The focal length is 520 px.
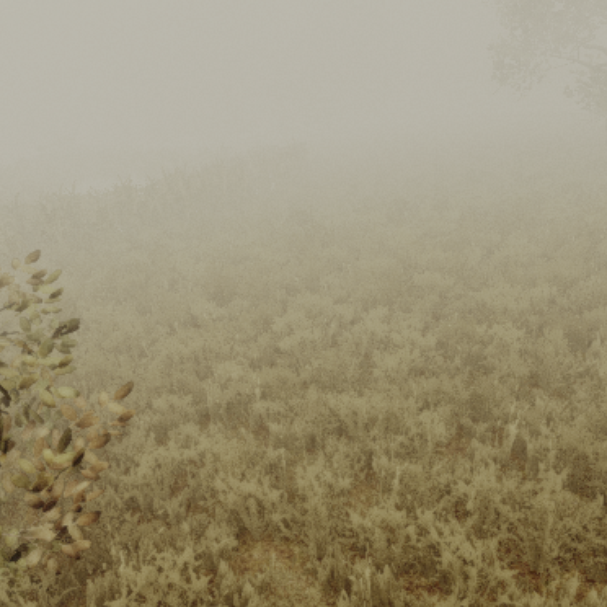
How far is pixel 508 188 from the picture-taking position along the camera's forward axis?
1801 centimetres

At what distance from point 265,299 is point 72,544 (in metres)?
6.37

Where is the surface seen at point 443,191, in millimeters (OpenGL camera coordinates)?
(4537, 3689, -17348)

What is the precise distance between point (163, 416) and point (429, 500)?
3177mm

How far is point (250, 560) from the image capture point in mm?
4277

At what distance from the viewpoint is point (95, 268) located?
12.5 m

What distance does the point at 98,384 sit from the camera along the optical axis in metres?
6.81

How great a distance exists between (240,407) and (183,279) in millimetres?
5614

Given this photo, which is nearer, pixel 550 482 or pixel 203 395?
pixel 550 482

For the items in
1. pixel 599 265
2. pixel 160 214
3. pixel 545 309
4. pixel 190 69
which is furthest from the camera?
pixel 190 69

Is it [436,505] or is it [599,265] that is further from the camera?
[599,265]

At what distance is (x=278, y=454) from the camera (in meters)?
5.27

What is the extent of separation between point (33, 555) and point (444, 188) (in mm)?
17290

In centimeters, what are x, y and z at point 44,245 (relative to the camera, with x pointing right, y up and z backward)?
(-726, 163, -1431)

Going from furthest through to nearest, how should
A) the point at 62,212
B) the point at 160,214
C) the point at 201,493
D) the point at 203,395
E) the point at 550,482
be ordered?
the point at 160,214, the point at 62,212, the point at 203,395, the point at 201,493, the point at 550,482

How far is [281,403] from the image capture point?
5.94 m

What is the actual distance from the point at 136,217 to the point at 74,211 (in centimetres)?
181

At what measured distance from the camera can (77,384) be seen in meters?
7.01

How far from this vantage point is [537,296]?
7890 mm

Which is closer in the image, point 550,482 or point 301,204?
point 550,482
